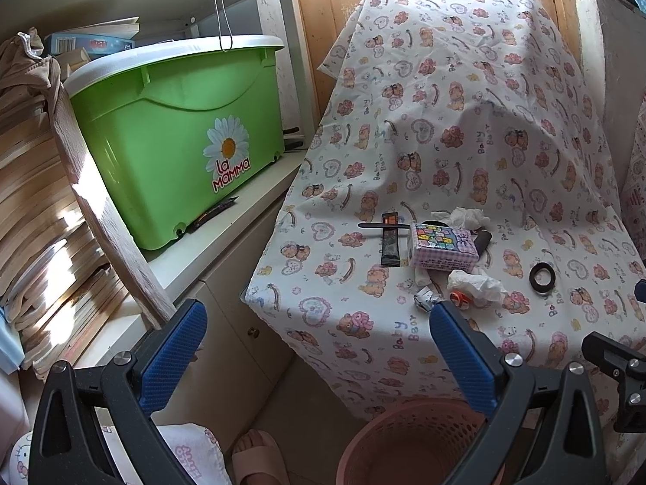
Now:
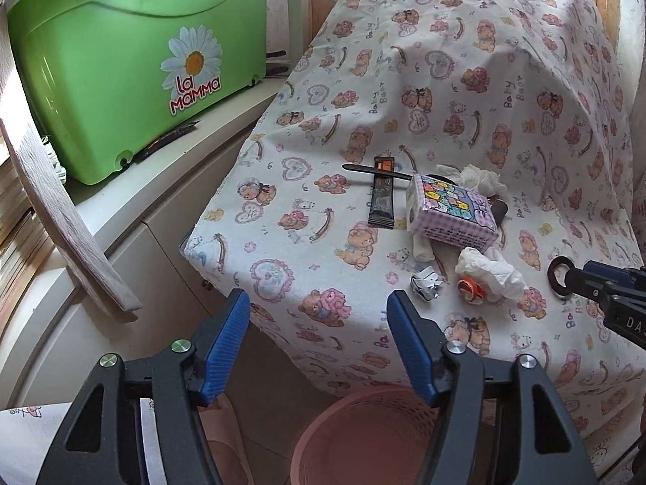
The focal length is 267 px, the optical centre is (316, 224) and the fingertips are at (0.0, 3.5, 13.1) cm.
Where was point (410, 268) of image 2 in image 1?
[414, 291]
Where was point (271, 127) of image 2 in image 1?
[298, 199]
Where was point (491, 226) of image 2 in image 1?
[472, 251]
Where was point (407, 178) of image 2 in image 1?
[407, 228]
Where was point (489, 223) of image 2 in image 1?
[469, 249]
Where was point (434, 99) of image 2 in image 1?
[422, 160]
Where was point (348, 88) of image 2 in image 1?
[356, 160]
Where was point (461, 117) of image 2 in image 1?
[445, 170]
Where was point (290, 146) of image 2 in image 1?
[316, 213]
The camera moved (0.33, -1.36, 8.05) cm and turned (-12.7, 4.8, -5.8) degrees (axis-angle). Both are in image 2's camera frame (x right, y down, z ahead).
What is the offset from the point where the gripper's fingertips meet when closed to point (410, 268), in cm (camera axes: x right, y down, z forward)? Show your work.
Match in image 1: (414, 291)
Lens distortion: too large to triangulate
Estimated depth: about 18.8 cm
Right of the camera: about 7.0 cm
Down from the camera: about 3.2 cm
From the fingertips = (right, down, depth) - fingertips = (7.0, 3.2, 18.8) - (0.0, 3.5, 13.1) = (7.0, -0.3, 5.7) cm
Between the fingers? no
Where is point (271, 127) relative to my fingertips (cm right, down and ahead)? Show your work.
Match in image 1: (298, 199)
Lens distortion: small
Without the rotation = (298, 199) rotated by (12.7, -4.8, 5.8) degrees = (280, 134)
Parallax in x = 280 - 271 = 9 px, too small to triangulate
Estimated depth: about 32.1 cm
Right of the camera: about -5.7 cm
Down from the camera: about -12.4 cm
From the fingertips = (right, down, depth) - fingertips = (-5.7, -12.4, 32.1) - (0.0, 3.5, 13.1) = (-5.7, -15.9, 19.0) cm
Between the fingers? no
